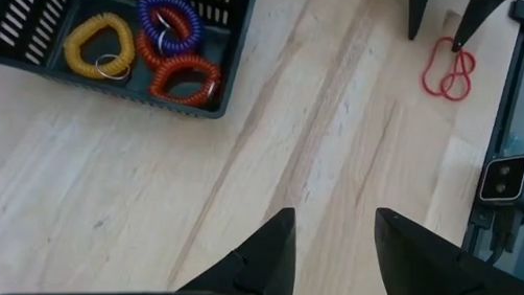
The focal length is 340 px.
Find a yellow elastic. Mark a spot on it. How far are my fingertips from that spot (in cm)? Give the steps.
Where the fingertips would meet: at (334, 219), depth ≈ 11.0 cm
Yellow elastic: at (104, 20), depth ≈ 26.6 cm
Forward = object depth − fingertip depth = 26.6 − 11.0 = 15.6 cm
Right of the fingertips ≈ -16.8 cm
Down from the fingertips ≈ -13.0 cm
Distance = √(forward² + right² + down²) = √(15.6² + (-16.8)² + (-13.0)²) = 26.4 cm
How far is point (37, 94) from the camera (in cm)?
25.4
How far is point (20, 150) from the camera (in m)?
0.244
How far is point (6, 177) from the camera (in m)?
0.239
